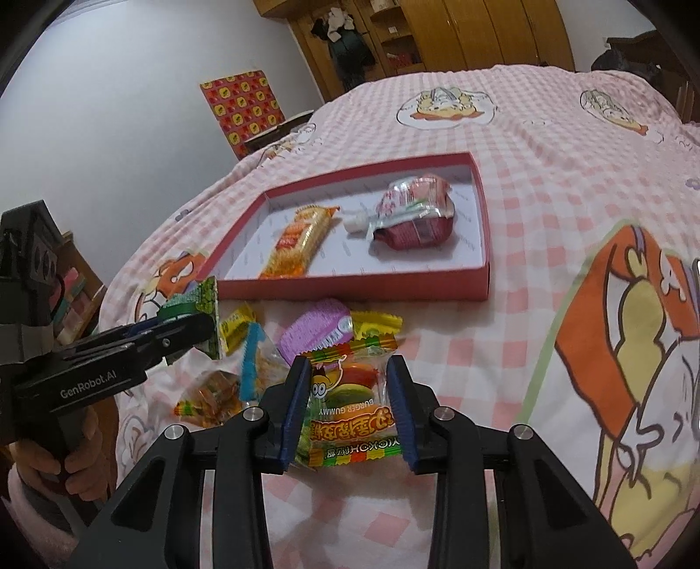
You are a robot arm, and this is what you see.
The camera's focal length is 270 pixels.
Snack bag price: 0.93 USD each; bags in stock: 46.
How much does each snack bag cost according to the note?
Each snack bag costs 0.93 USD.
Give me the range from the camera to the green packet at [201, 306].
17 centimeters
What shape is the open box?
The open box is rectangular.
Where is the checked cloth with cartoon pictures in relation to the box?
Underneath the box
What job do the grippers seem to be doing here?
They seem to be picking up snack packets, perhaps to put them in the box.
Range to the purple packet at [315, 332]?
18 centimeters
